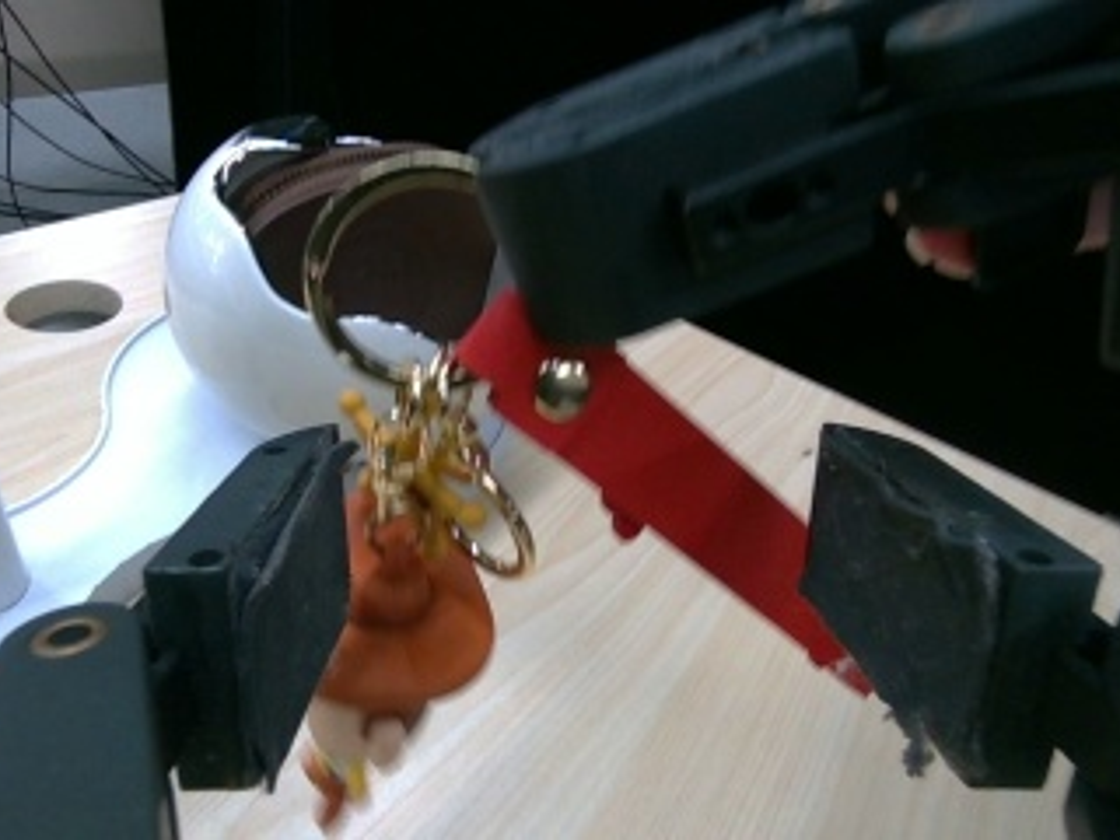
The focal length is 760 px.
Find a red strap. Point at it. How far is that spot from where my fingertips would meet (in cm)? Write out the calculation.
Where the fingertips would meet: at (582, 470), depth ≈ 11.4 cm
Red strap: at (652, 463), depth ≈ 10.9 cm
Ahead = object depth - fingertip depth = 10.9 - 11.4 = -0.5 cm
Right of the fingertips ≈ 1.0 cm
Down from the fingertips ≈ -0.1 cm
Distance = sqrt(ahead^2 + right^2 + down^2) = sqrt((-0.5)^2 + 1.0^2 + (-0.1)^2) = 1.1 cm
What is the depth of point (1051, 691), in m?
0.07
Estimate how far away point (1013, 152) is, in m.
0.07
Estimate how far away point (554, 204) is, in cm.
7.7
